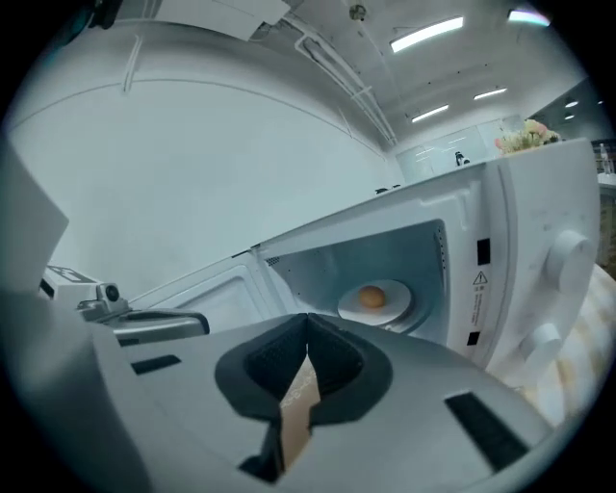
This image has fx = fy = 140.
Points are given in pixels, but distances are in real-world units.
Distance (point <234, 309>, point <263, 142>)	913 millimeters.
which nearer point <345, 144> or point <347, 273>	Point <347, 273>.
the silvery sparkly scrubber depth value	Not in frame.
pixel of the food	<371, 297>
